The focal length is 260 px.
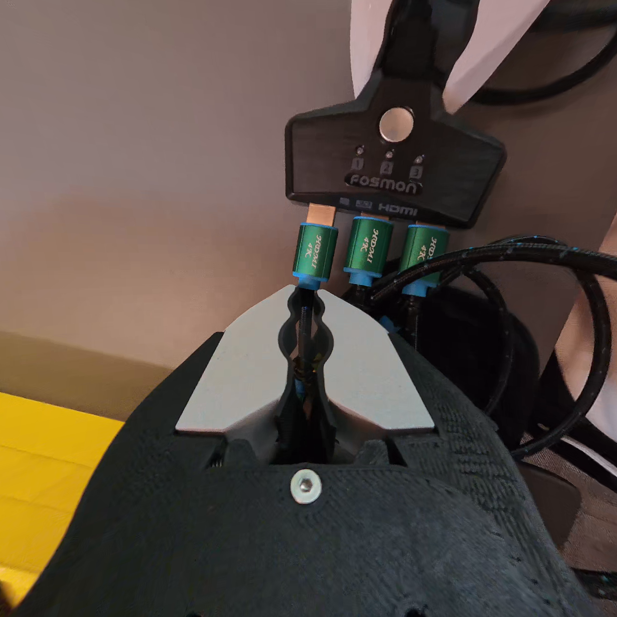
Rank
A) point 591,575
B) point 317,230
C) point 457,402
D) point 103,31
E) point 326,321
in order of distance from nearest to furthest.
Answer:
point 457,402, point 326,321, point 317,230, point 591,575, point 103,31

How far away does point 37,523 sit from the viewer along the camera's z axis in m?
0.094

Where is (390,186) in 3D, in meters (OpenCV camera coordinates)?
(0.037, -0.055, 0.116)

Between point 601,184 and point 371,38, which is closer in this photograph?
point 371,38

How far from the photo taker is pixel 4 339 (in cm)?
17.8

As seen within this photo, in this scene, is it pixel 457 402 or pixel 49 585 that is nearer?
pixel 49 585

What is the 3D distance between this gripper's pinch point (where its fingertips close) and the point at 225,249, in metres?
0.069

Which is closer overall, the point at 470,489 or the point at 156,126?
the point at 470,489

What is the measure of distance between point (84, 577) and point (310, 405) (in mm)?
107

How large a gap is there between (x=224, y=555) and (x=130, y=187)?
20.7 cm

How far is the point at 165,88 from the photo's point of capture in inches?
6.67

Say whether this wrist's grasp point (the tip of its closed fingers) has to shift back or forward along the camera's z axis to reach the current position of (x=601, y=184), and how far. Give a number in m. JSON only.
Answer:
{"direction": "forward", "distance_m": 0.023}

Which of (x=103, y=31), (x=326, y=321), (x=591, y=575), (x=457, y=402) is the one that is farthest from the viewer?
(x=103, y=31)

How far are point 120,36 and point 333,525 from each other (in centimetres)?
27.8

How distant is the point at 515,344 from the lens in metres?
0.156

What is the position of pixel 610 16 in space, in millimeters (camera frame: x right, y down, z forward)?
(190, -183, 162)

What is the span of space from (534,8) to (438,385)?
0.146 m

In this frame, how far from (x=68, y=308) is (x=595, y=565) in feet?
5.365

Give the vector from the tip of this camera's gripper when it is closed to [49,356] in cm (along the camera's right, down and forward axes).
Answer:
(-17.8, 4.2, 3.4)

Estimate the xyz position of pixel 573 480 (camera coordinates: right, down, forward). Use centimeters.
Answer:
(86.0, 55.9, 84.1)

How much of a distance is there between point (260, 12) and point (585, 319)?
0.305 metres

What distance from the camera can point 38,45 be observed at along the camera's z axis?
0.555ft

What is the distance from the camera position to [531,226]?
16.9 centimetres

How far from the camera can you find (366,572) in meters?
0.040

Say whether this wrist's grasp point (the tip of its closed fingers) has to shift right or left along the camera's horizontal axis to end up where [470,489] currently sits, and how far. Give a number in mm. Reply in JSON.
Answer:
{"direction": "right", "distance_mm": 33}

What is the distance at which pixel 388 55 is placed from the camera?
117 mm

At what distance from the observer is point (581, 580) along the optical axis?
0.477 ft
